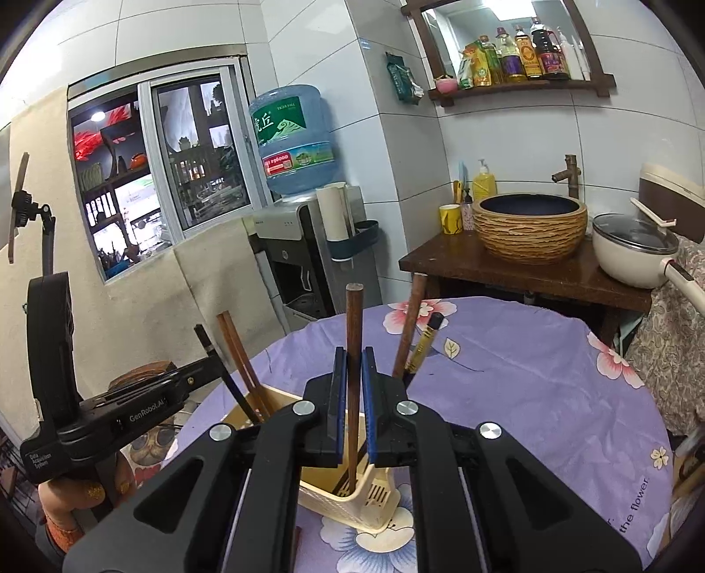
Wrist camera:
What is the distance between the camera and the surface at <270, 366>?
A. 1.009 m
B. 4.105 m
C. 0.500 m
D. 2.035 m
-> C.
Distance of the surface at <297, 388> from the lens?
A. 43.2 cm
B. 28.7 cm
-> A.
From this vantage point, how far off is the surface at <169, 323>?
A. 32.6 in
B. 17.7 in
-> A.
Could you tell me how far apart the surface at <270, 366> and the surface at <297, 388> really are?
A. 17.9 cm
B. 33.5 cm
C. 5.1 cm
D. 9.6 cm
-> D.
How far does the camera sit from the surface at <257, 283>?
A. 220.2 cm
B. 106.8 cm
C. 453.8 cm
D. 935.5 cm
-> B.
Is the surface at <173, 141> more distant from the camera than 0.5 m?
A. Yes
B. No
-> A.
